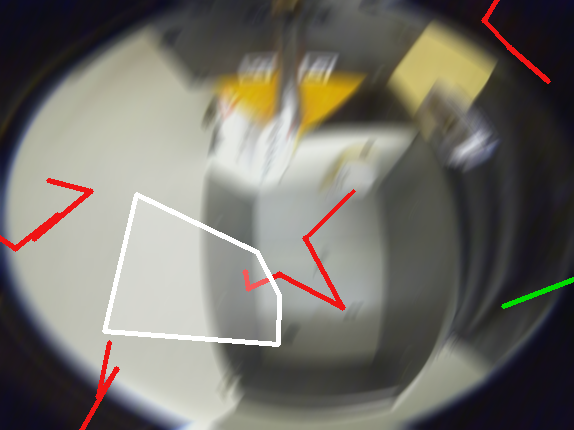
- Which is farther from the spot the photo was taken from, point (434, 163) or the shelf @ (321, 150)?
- The shelf @ (321, 150).
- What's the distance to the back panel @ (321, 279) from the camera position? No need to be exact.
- 49 centimetres.
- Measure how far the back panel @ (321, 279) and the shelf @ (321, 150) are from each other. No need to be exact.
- 38 centimetres.
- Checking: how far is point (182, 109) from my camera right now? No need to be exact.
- 23 centimetres.
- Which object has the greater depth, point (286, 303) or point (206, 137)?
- Point (286, 303).
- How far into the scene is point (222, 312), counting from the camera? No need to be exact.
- 32 centimetres.
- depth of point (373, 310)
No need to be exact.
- 44 centimetres.
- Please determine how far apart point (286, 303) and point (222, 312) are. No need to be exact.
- 23 centimetres.
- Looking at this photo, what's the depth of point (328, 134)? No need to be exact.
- 24 centimetres.
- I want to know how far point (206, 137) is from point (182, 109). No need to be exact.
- 8 centimetres.
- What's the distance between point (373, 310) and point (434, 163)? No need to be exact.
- 45 centimetres.
